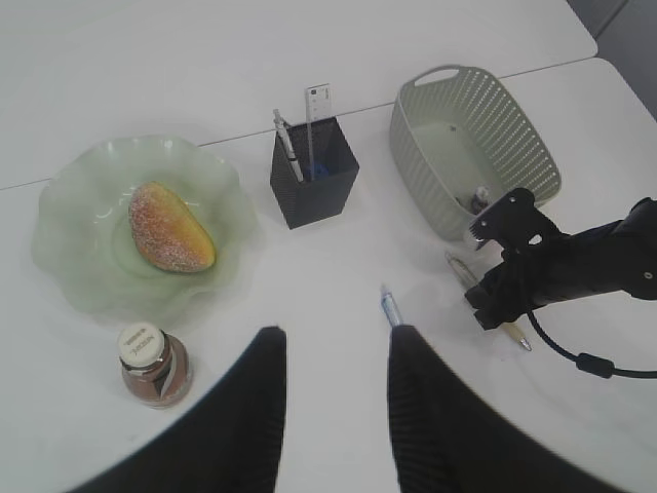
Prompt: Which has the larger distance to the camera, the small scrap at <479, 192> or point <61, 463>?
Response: The small scrap at <479, 192>

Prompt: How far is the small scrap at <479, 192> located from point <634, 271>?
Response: Around 0.296 meters

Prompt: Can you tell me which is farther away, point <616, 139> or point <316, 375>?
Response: Point <616, 139>

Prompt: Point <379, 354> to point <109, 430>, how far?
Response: Around 0.288 meters

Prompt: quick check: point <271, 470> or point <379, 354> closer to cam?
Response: Point <271, 470>

